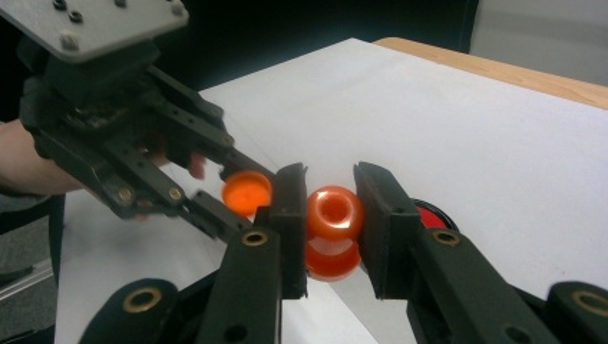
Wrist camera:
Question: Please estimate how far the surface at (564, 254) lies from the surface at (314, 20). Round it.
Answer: 69 centimeters

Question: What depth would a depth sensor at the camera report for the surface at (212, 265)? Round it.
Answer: 23 centimeters

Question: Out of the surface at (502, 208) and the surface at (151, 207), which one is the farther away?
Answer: the surface at (502, 208)

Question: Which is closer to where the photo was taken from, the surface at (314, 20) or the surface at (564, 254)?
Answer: the surface at (564, 254)

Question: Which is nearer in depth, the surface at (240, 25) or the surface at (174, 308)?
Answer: the surface at (174, 308)

